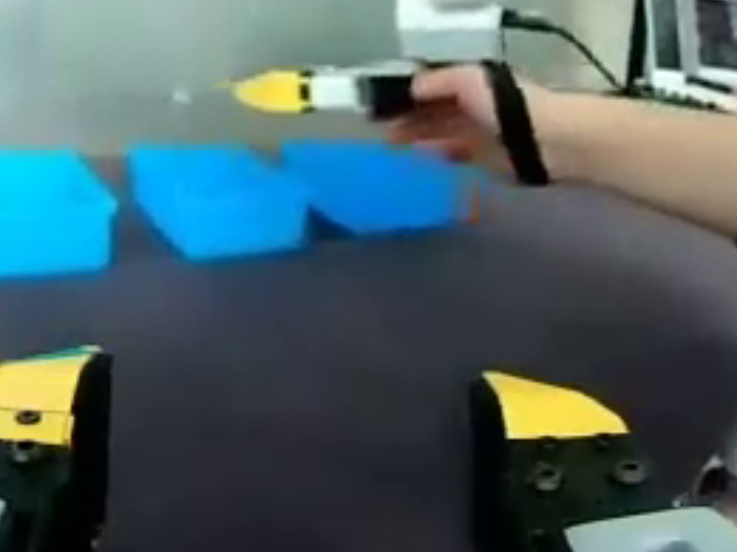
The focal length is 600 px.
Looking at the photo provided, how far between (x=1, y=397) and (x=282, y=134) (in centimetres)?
82.0

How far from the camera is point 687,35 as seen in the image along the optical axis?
1.14 meters

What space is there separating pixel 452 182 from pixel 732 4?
121.8 cm

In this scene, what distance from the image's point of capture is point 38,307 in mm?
338

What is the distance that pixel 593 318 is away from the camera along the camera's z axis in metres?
0.43

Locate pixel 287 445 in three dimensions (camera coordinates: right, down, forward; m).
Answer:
(-0.035, 0.081, 0.274)

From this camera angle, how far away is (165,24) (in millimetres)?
685

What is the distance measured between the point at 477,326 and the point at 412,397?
10.2cm

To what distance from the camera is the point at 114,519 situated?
0.686 ft

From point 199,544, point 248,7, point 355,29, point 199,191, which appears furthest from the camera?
point 355,29

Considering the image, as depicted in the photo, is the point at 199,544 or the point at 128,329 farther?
the point at 128,329

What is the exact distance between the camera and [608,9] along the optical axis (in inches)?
51.80

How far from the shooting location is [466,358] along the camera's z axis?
37.2 cm

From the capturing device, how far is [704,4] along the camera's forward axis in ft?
3.95

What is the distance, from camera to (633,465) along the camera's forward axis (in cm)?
8.6

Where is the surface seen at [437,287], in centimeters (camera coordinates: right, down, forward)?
(5.3, 1.0, 46.5)

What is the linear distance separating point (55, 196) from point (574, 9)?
1.18 meters

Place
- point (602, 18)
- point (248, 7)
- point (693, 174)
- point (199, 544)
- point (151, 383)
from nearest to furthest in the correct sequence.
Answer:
point (199, 544) < point (151, 383) < point (693, 174) < point (248, 7) < point (602, 18)

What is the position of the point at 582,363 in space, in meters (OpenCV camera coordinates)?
(0.137, 0.063, 0.373)

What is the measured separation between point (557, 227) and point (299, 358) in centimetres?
38.9

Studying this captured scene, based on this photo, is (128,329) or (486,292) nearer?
(128,329)

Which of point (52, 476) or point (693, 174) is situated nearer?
point (52, 476)

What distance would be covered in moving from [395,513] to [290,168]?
0.46m
